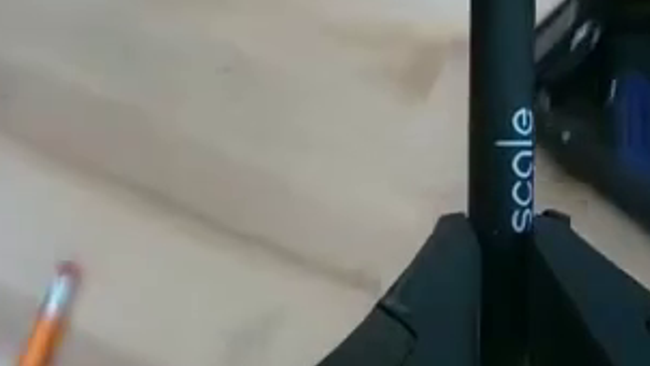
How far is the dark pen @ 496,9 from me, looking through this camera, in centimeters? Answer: ~9.8 cm
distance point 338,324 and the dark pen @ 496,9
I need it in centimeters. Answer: ~19.0 cm
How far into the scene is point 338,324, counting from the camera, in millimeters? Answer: ~271 mm
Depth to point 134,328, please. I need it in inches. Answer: ~11.4 in
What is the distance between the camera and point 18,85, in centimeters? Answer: ~35.1 cm
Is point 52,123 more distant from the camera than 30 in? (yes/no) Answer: no
